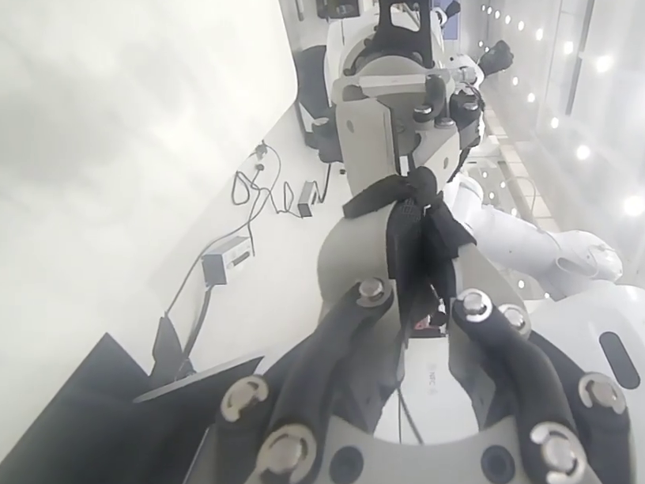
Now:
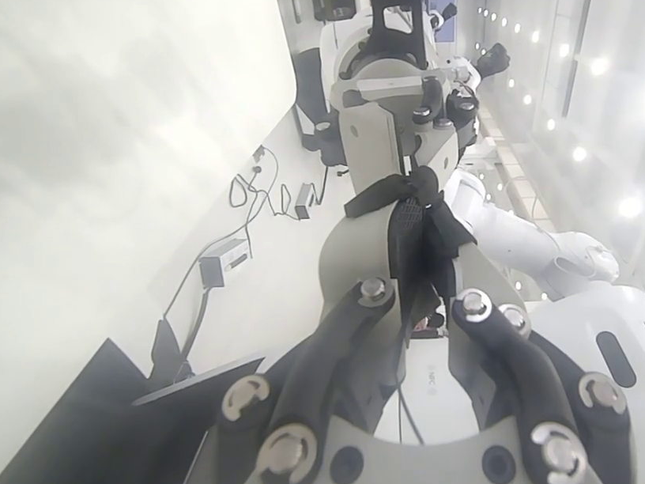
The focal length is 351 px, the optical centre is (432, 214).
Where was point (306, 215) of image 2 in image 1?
[308, 213]
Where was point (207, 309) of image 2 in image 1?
[209, 307]
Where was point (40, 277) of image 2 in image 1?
[32, 274]
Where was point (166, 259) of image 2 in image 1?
[163, 256]
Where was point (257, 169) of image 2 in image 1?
[259, 167]
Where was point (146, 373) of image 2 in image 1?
[147, 370]
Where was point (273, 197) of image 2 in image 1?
[276, 195]
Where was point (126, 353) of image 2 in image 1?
[125, 349]
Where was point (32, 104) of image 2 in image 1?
[24, 99]
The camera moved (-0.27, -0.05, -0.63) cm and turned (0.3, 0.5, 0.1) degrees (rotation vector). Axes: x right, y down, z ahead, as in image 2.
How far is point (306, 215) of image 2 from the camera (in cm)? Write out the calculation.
Match in image 1: (308, 213)
Lens distortion: small
With the camera's turn undone = (308, 213) rotated by (-0.3, -0.5, -0.1) degrees = (305, 215)
Shift in x = 305 - 306 = -1 px, too small to triangulate
Depth ~ 265.4 cm
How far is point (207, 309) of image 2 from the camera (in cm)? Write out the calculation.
Match in image 1: (209, 307)
Lens distortion: small
With the camera's turn undone = (209, 307) rotated by (-0.3, -0.5, -0.1) degrees = (205, 310)
Shift in x = 205 - 207 = -2 px, too small to triangulate
Depth ~ 148.5 cm
